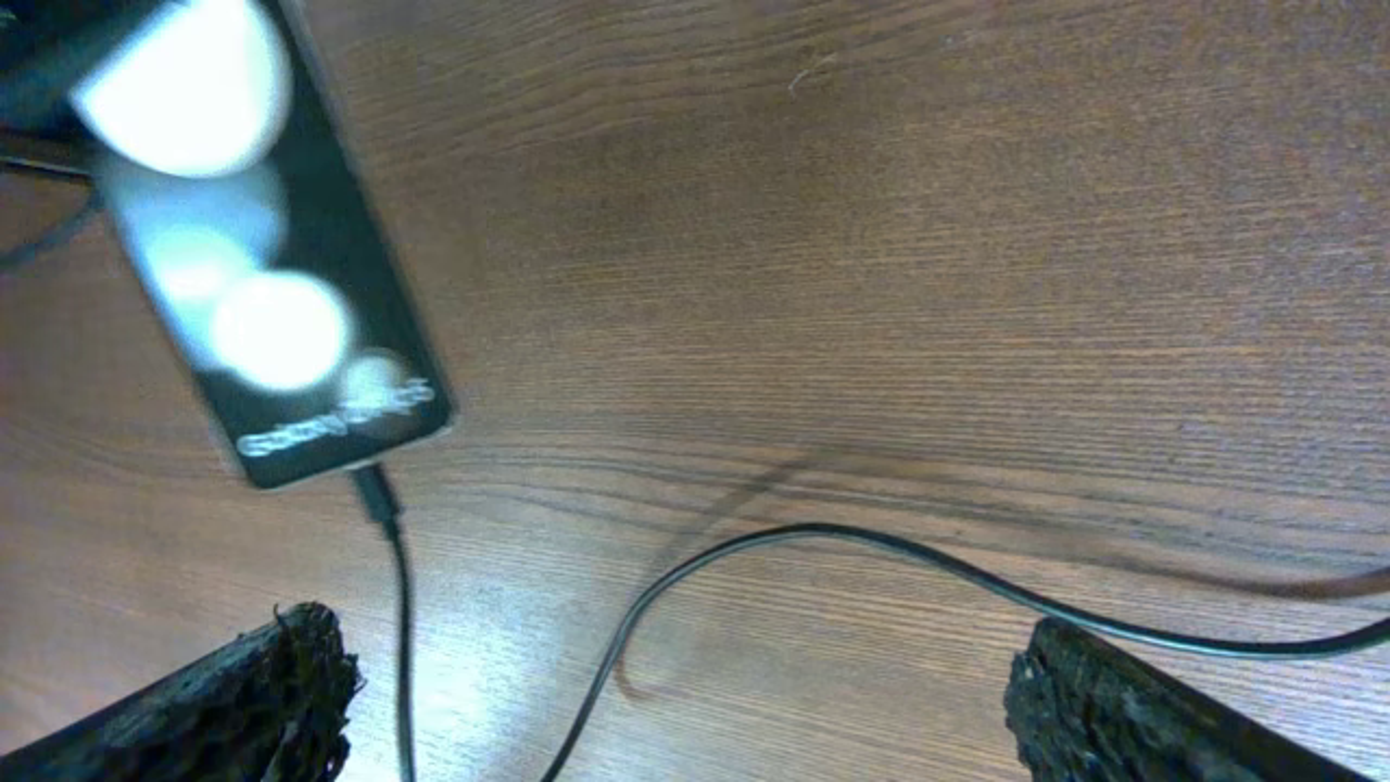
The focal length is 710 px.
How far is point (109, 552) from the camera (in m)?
0.534
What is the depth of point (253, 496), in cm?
43.4
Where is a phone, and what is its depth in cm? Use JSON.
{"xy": [248, 231], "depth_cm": 19.4}
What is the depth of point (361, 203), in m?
0.196
